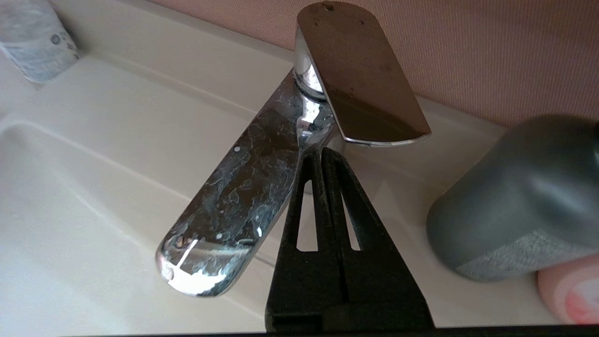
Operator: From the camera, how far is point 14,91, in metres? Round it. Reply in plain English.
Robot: In this image, the depth of point 14,91 is roughly 0.39 metres.
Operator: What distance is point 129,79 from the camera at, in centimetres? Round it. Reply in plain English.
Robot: The z-distance from the camera to point 129,79 is 34 centimetres.
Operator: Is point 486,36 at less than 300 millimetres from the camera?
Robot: Yes.
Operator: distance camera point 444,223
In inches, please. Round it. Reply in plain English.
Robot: Measured from the camera, point 444,223 is 8 inches away.
